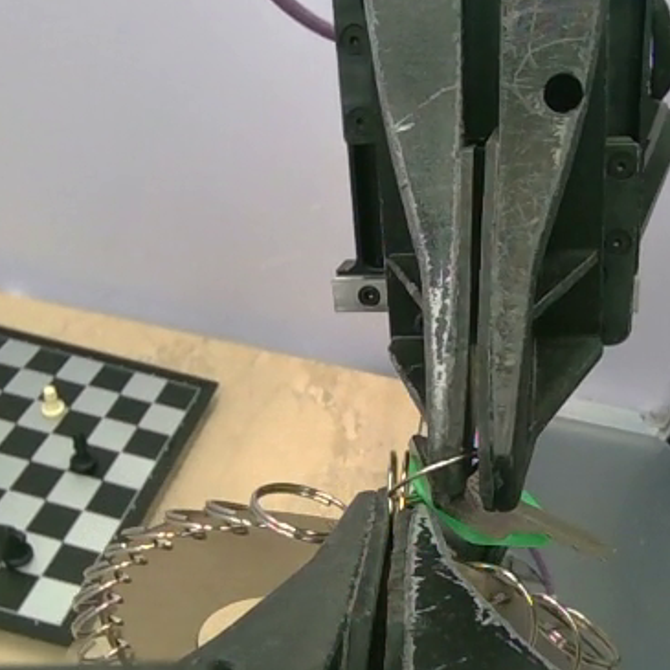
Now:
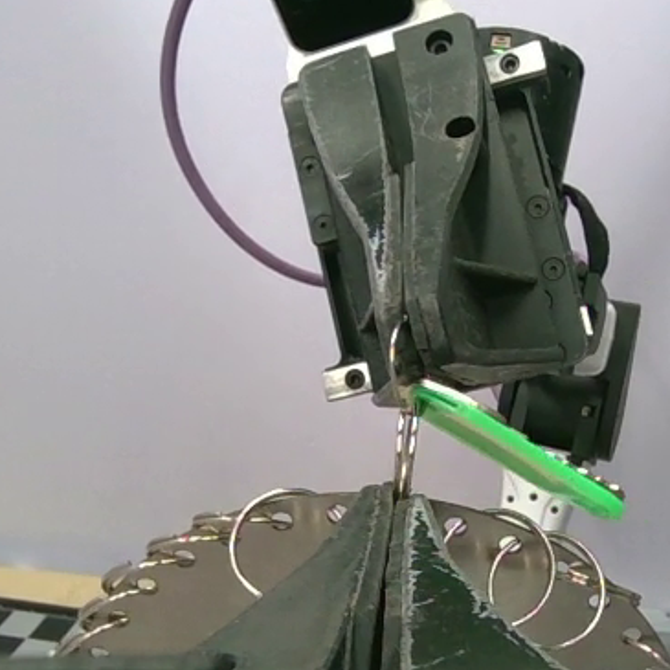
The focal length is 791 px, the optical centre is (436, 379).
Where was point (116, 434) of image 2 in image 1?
[110, 170]
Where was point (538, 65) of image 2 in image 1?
moved
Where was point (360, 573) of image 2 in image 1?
on the gripper
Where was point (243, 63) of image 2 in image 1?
out of view
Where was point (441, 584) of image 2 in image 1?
on the gripper
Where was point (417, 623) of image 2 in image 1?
on the gripper
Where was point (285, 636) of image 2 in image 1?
on the gripper
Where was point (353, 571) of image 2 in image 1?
on the gripper
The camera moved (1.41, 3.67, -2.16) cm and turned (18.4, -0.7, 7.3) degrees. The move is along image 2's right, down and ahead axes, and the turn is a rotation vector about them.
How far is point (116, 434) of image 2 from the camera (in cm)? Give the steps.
In image 1: (110, 170)
Lens distortion: small
With the camera's turn undone = (110, 170) rotated by (-18.4, 0.7, -7.3) degrees = (122, 469)
Shift in y = 469 - 434 = 35 px
Pixels from centre = 469 - 379 = 90 px
Depth = (focal length * move down - pixels from centre * move ahead) / shift = (791 * 3.67 - 90 * (-2.16)) / 35 = (2902.97 - (-194.4)) / 35 = 3097.37 / 35 = 88.5 cm
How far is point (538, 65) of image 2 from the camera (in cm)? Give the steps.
In image 1: it moved, so can't triangulate
Estimated depth ≈ 23.0 cm
